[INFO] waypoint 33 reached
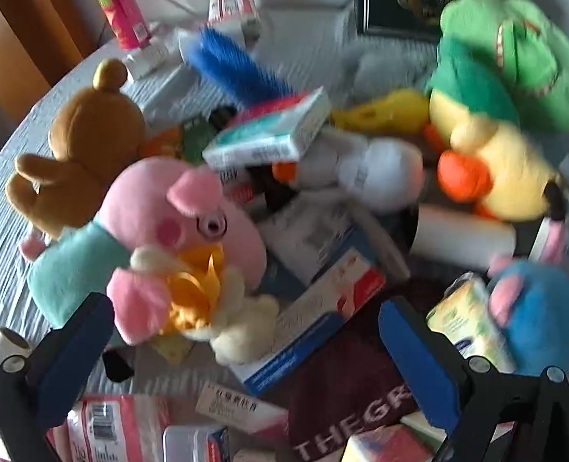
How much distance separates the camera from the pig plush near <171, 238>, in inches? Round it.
8

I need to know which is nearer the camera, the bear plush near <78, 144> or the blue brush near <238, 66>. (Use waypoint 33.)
bear plush

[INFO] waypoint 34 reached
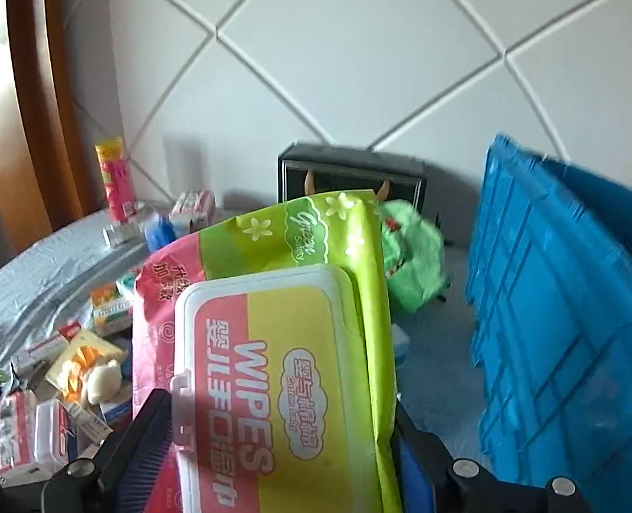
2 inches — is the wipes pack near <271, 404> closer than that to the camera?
No.

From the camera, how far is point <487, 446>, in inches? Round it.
11

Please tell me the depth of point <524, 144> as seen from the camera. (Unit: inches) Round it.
26

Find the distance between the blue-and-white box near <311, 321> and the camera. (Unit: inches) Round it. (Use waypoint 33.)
9

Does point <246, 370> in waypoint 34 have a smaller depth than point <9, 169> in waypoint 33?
Yes.

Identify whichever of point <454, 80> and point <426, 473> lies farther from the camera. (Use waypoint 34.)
point <454, 80>

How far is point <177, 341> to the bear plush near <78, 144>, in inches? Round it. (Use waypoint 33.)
8

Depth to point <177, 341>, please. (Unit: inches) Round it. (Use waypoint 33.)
10

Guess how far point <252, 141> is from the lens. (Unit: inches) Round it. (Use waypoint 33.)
10

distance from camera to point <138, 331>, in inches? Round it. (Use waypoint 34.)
5

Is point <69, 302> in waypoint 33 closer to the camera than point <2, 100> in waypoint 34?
Yes.

